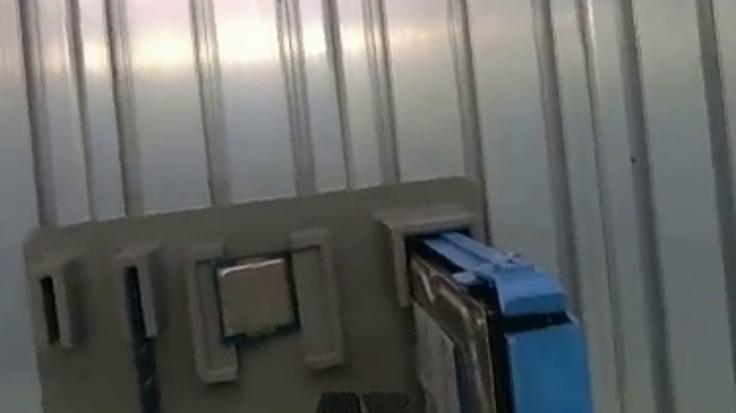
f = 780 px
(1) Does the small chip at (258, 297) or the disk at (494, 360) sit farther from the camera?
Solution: The small chip is farther.
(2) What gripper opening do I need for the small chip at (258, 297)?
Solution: I'd estimate 3.1 centimetres.
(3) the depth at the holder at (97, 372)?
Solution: That's 35.0 centimetres.
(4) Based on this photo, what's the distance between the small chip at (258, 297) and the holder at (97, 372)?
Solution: My estimate is 8.1 centimetres.
